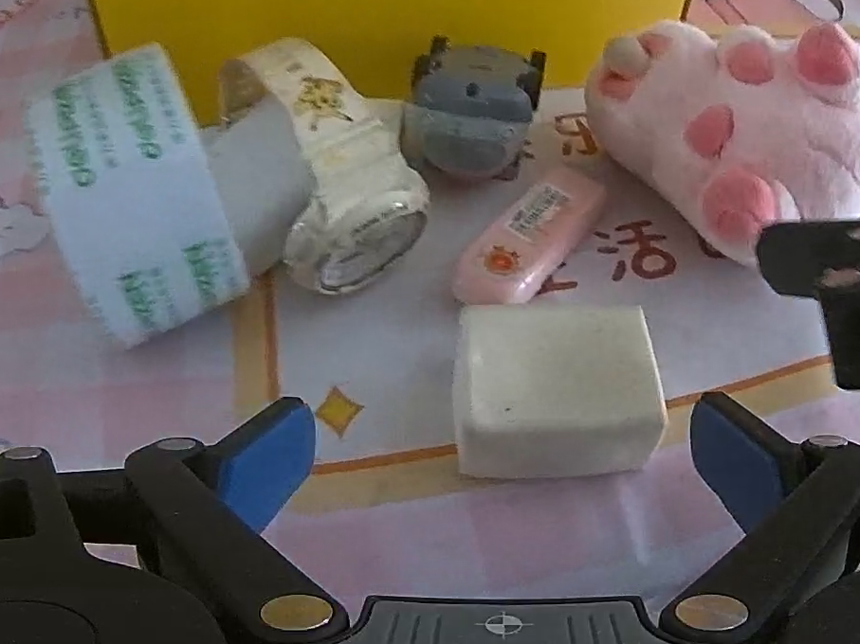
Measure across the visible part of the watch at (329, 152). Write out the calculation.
Physical span ≈ 7.7 cm
Edge pixels: (285, 41), (377, 274)
Span in the image = √((377 - 285)² + (274 - 41)²) = 251 px
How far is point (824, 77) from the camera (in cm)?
20.5
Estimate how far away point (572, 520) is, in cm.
18.4
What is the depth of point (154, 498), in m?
0.078
